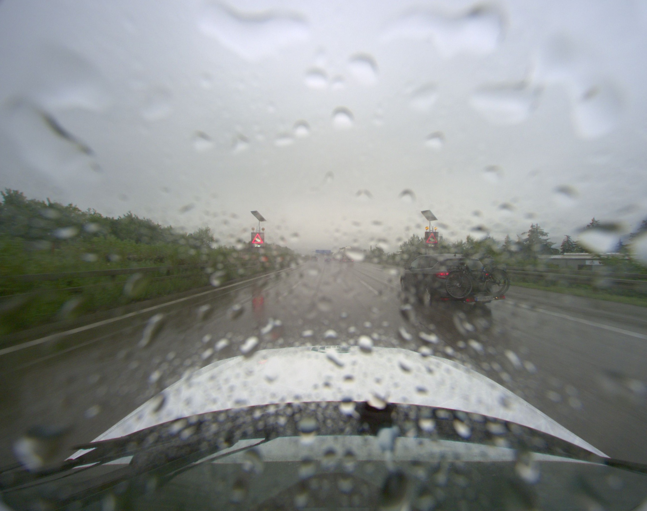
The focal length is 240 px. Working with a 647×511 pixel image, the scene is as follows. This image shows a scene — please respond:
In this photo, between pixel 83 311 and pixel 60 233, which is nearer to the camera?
pixel 83 311

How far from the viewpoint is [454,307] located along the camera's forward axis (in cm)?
607

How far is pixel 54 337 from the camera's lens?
15.9 ft

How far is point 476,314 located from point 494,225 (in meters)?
2.10

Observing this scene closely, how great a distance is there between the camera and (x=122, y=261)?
9390 mm

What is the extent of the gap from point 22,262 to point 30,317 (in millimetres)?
1217

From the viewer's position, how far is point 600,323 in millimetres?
5246

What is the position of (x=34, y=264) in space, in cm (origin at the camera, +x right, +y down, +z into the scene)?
(-700, 24, 578)

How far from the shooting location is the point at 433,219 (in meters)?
27.1

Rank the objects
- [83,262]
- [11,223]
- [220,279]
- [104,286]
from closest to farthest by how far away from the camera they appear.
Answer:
[104,286], [83,262], [220,279], [11,223]

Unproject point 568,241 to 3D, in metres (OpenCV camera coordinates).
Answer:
(70.00, -3.60, 70.33)

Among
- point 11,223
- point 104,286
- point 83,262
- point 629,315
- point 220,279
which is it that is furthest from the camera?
point 11,223

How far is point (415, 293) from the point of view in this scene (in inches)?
331

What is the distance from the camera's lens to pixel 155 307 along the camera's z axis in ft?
25.0

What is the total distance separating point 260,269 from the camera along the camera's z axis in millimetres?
22922

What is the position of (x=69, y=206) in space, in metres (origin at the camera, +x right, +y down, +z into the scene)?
(-31.95, -5.81, 29.95)

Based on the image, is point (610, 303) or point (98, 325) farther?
point (610, 303)

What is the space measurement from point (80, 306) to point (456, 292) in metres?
9.71

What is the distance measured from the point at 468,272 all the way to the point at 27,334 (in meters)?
9.60

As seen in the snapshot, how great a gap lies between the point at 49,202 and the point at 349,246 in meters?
44.1

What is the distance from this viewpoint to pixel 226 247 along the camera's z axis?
808 inches

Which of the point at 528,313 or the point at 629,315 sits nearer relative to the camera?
the point at 528,313

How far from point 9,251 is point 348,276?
49.1 m
